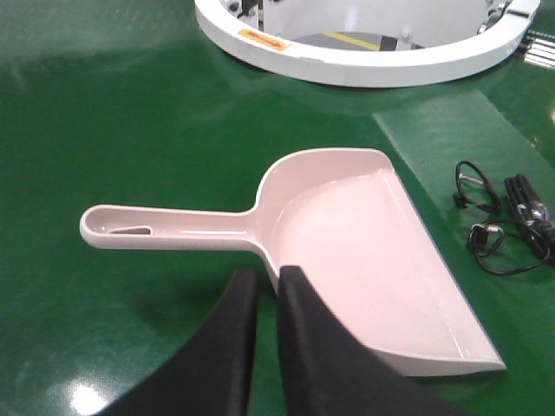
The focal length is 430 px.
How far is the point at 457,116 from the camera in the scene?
53.4cm

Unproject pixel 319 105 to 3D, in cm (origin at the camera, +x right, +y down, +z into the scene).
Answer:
(7.1, -10.9, 55.4)

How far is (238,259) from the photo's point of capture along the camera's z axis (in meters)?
0.383

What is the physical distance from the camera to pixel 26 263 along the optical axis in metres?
0.382

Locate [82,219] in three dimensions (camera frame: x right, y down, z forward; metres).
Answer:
(-0.121, 0.020, 0.287)

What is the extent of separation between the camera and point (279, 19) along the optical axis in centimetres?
102.4

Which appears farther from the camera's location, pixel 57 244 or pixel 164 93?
pixel 164 93

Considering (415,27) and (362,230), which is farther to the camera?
(415,27)

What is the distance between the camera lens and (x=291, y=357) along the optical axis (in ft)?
0.278

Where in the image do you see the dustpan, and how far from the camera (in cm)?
(365,243), 39.3 cm

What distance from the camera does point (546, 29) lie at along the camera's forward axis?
71.6 centimetres

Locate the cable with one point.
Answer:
[507, 221]

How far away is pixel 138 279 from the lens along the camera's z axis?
370 mm

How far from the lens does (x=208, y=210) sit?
1.403 feet

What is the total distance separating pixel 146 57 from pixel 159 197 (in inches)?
11.72

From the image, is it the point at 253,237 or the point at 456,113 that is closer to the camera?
the point at 253,237

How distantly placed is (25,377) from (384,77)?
19.74 inches

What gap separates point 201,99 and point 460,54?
0.349m

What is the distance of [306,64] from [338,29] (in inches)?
22.80
